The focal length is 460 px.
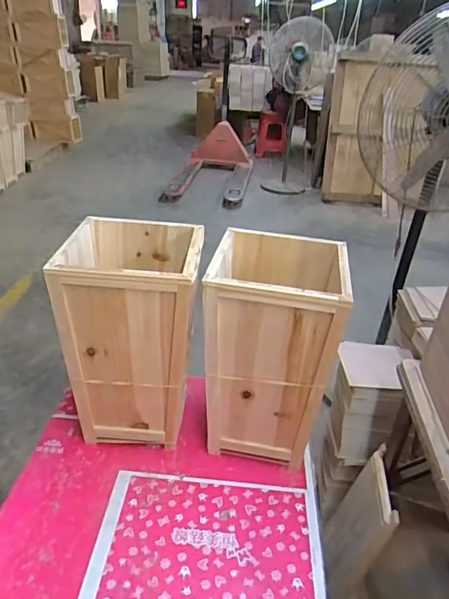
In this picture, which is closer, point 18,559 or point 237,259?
point 18,559

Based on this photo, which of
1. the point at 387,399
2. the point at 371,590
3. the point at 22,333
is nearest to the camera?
the point at 387,399

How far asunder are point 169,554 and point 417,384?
0.553m

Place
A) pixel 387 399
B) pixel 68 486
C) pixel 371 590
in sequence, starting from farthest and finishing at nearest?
pixel 371 590
pixel 387 399
pixel 68 486

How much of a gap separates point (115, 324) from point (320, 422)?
0.875 metres

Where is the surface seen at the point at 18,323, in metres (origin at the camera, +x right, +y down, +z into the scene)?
(-0.915, 0.108, 2.022)

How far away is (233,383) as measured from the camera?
2.964 feet

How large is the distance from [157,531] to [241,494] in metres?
0.184

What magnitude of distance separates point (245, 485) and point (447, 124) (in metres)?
1.024

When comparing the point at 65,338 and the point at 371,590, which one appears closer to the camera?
the point at 65,338

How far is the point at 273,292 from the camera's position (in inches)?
30.51

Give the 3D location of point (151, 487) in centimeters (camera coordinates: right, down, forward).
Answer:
(-15.0, 38.5, 93.1)

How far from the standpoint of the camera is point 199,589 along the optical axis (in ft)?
2.530

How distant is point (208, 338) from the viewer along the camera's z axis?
2.811 feet

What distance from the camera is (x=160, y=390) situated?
3.046 ft

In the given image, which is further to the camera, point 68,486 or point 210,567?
point 68,486

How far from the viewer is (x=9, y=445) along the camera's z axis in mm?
1489

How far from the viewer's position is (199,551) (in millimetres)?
826

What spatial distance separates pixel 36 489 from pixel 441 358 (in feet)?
2.658

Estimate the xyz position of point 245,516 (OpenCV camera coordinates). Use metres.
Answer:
(0.042, 0.427, 0.894)

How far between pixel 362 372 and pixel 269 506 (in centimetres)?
37.9

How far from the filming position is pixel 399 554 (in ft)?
4.543

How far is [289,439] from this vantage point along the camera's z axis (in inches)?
37.66
